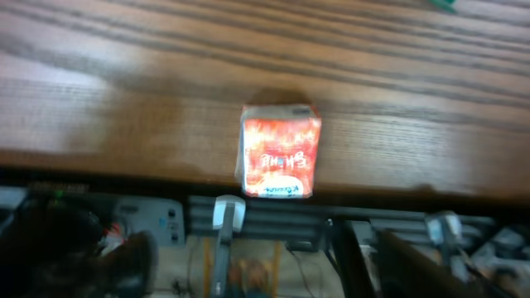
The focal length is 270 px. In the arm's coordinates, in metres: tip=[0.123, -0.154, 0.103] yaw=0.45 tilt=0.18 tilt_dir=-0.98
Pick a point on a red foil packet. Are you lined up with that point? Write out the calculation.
Red foil packet: at (280, 127)
Where the gripper would land: (260, 96)
Gap right in the image ≈ 0.013 m
Gap up in the image ≈ -0.011 m
Image right, in the arm's axes = (cos(yaw), sin(yaw)) = (cos(0.45), sin(0.45)) = (0.900, 0.435)
Image up, in the arm's axes = (-sin(yaw), cos(yaw)) = (-0.435, 0.900)
Move = gap right × image right + gap up × image up = 0.013 × (0.900, 0.435) + (-0.011) × (-0.435, 0.900) = (0.016, -0.004) m
Target = tip + move = (0.123, -0.154) + (0.016, -0.004) = (0.139, -0.158) m
Length of the move = √(0.016² + (-0.004)²) = 0.016 m
Lined up (within 0.02 m)? 0.016 < 0.02, so yes
